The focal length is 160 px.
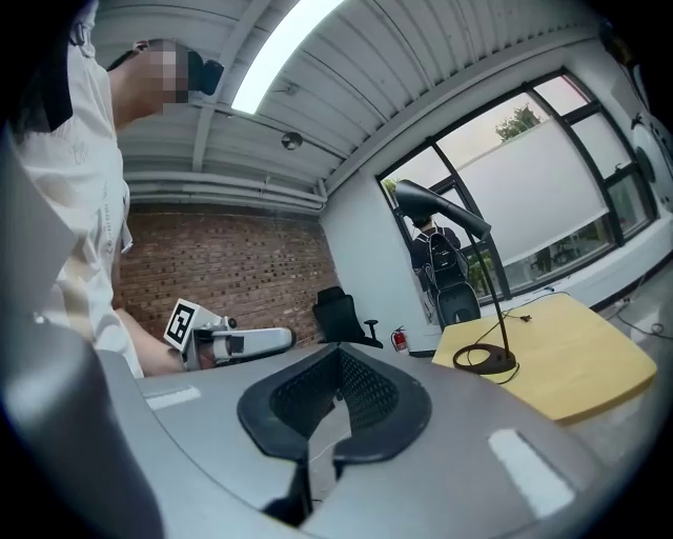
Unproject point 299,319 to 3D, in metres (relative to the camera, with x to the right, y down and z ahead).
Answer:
(-0.487, 0.674, 1.912)

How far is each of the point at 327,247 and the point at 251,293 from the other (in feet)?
4.71

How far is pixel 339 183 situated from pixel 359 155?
52.4 centimetres

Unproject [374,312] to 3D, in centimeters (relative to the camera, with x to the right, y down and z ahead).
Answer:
(52.8, 66.0, 218.8)

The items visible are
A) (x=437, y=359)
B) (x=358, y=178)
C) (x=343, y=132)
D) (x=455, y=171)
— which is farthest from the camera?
(x=358, y=178)

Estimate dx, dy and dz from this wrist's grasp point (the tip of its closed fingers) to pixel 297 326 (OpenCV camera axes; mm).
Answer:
(-496, 698, 1750)

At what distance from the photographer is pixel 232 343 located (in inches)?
6.46

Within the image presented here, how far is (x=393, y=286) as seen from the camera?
1971mm

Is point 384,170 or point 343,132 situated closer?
point 343,132

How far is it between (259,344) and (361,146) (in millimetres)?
2485

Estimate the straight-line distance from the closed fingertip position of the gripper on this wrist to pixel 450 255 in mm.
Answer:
1445

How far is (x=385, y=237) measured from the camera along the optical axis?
2.01 m

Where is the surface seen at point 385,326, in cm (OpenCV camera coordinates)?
(65.9, 84.6, 207.8)

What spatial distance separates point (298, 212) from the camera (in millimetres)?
2486

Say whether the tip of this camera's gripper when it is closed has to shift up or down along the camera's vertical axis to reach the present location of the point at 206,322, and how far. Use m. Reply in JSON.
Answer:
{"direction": "down", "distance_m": 0.025}

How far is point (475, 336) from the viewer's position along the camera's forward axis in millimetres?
495

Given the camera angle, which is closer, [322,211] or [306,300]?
[306,300]

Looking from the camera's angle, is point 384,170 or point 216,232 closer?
point 216,232

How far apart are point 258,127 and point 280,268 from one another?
1663 millimetres

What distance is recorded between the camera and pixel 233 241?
5.505 ft

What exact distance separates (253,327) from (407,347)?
1.80m

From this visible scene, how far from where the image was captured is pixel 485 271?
1.054 ft

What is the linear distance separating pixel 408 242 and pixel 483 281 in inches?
40.98

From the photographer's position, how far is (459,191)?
1495mm

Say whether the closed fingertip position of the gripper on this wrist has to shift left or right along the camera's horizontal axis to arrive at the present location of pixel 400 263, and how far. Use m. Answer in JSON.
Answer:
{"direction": "right", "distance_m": 0.779}

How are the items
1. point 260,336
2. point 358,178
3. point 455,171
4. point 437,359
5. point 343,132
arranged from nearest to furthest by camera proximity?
point 260,336 → point 437,359 → point 455,171 → point 343,132 → point 358,178

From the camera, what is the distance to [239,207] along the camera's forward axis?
6.048 ft
